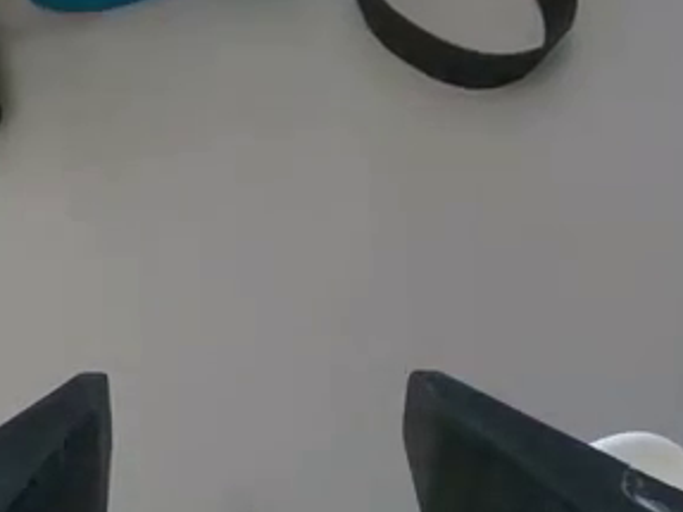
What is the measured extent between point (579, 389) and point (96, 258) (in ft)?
0.410

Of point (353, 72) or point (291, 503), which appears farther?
point (353, 72)

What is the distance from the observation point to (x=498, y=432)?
0.088m

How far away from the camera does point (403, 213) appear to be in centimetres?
21.6

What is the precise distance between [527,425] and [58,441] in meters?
0.052

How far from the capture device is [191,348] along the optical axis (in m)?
0.190

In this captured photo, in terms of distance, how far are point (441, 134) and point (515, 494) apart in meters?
0.159

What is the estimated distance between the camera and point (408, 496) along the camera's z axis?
0.183m

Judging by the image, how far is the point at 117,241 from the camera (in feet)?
0.654

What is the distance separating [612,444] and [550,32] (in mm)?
124

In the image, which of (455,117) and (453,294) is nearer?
(453,294)

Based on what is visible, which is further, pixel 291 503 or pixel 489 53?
pixel 489 53

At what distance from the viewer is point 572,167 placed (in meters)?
0.230

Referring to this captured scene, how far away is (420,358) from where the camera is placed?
0.650ft

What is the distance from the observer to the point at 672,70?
0.821ft

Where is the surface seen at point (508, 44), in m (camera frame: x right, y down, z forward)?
(0.048, -0.063, 0.247)

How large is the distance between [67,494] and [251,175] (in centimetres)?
14.5

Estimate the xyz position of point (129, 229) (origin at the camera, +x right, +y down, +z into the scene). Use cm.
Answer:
(-5.7, -0.7, 20.1)

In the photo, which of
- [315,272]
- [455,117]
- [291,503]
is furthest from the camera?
[455,117]

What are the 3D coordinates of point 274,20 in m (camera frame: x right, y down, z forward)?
(-0.021, -0.072, 0.239)

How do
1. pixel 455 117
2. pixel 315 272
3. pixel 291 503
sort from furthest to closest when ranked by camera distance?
1. pixel 455 117
2. pixel 315 272
3. pixel 291 503

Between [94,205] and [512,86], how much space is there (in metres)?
0.126

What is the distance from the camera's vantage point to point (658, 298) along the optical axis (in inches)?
8.48
